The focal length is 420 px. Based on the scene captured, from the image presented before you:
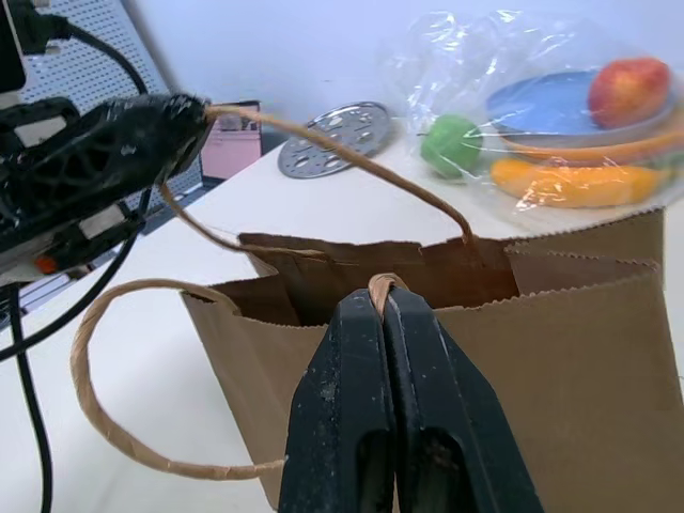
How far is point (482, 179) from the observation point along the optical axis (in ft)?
1.530

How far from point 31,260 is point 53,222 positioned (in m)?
0.029

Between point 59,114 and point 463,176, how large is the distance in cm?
41.3

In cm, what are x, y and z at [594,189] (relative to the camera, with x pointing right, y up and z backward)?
(24.2, 6.3, -39.2)

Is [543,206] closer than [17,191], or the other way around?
[17,191]

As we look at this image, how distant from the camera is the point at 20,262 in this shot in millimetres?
151

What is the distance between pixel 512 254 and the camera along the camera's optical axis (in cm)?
13.3

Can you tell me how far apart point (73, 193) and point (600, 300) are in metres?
0.151

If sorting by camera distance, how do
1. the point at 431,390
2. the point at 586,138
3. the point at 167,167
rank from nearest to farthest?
the point at 431,390
the point at 167,167
the point at 586,138

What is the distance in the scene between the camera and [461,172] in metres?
0.477

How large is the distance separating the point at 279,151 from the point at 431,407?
754 mm

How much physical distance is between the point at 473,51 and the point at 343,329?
520 millimetres

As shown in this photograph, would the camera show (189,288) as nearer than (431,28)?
Yes

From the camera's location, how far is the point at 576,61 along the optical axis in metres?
0.469

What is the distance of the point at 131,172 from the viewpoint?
127mm

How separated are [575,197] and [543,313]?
1.181ft

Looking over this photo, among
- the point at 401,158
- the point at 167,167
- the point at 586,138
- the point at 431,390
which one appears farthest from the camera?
the point at 401,158

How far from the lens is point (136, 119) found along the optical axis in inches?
4.84

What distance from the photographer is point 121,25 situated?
102.7 centimetres

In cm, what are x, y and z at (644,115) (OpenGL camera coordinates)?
(29.5, 13.5, -39.8)

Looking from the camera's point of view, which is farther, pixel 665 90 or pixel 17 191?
pixel 665 90

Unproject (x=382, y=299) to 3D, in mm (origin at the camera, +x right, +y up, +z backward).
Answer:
(10, -9, -89)

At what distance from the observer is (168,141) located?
123 millimetres
